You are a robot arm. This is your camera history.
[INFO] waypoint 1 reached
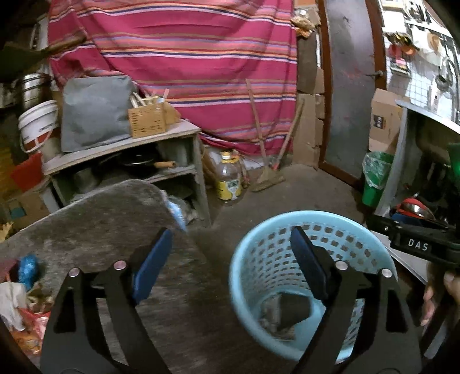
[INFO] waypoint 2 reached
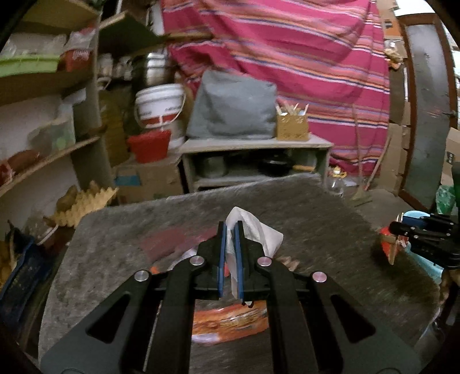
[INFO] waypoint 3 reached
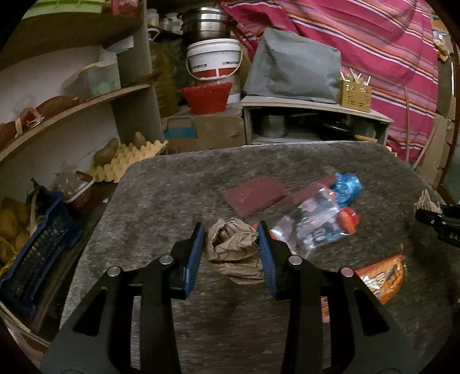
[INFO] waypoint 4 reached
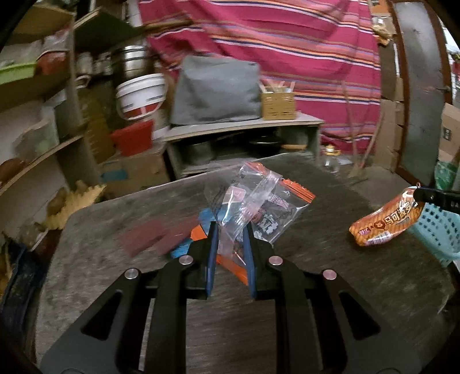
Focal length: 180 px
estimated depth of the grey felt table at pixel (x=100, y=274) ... 21.7 centimeters
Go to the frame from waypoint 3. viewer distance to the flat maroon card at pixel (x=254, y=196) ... 26.8 centimeters
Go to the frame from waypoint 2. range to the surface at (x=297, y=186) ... 49.8 centimeters
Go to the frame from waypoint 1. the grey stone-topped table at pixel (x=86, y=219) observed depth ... 29.3 centimeters
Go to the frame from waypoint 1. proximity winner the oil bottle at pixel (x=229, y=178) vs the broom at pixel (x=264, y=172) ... the oil bottle
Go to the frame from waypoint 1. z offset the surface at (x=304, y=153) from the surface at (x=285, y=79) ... 34.7 centimeters
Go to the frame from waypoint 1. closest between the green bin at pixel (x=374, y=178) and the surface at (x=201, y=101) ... the green bin at pixel (x=374, y=178)
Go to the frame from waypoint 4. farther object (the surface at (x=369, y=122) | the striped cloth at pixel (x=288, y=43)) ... the surface at (x=369, y=122)
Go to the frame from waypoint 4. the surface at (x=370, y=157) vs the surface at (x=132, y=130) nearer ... the surface at (x=132, y=130)
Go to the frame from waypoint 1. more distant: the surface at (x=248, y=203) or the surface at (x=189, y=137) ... the surface at (x=248, y=203)
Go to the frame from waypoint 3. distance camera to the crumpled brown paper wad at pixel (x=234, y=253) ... 11.5 centimeters
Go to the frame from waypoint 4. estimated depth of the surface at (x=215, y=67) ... 72.0 centimeters
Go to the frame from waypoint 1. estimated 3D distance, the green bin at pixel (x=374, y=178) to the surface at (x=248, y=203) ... 80.6 centimeters
